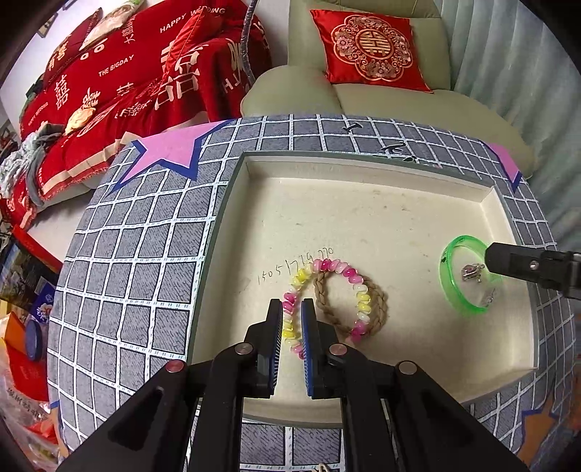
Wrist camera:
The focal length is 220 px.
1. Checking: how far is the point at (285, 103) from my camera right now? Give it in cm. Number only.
43.2
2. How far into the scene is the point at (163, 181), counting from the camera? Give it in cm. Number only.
23.6
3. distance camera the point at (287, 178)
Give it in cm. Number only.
22.1
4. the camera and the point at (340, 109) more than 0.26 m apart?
Yes.
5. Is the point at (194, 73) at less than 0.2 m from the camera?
No.
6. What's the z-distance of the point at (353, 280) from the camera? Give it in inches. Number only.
6.2
